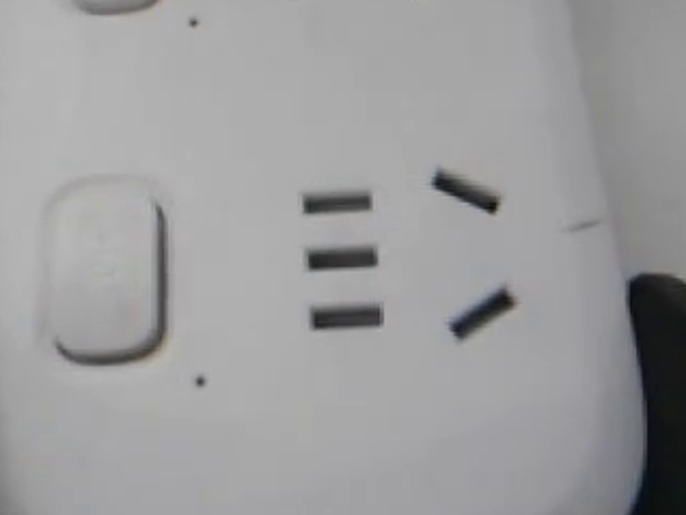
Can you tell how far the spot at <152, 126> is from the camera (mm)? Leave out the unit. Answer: 112
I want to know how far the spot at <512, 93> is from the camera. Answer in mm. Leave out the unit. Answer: 115
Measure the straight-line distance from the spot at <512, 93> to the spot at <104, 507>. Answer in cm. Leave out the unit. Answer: 5.9
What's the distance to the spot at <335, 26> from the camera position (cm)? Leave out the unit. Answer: 11.6
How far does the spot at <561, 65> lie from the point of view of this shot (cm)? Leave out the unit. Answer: 11.8
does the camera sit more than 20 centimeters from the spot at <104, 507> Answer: Nope
